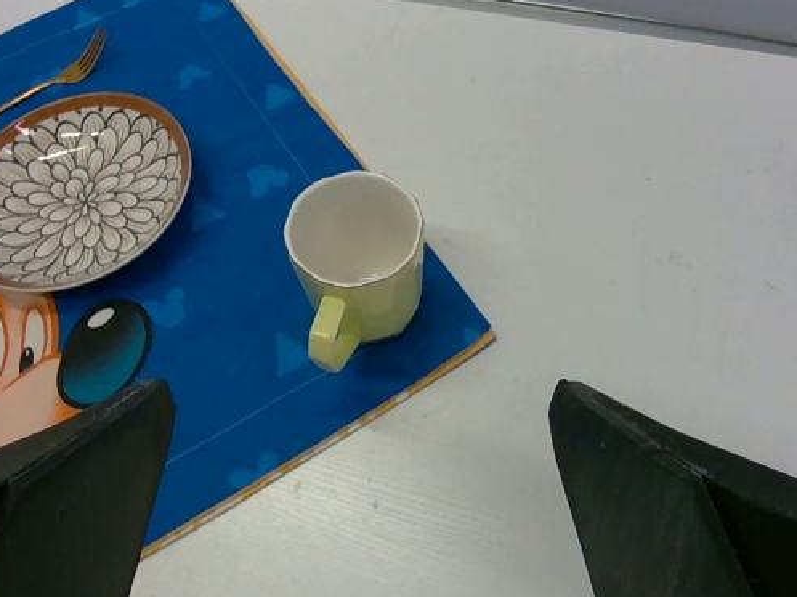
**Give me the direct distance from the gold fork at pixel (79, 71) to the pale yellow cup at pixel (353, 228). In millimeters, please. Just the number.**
389

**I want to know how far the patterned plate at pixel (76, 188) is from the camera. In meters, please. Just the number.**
0.549

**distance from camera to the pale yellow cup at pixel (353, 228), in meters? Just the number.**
0.419

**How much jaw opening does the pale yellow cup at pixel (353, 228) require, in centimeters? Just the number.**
7.2

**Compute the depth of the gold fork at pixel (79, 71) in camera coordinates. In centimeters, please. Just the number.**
62.6

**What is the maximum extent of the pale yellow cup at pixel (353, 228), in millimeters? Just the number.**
111

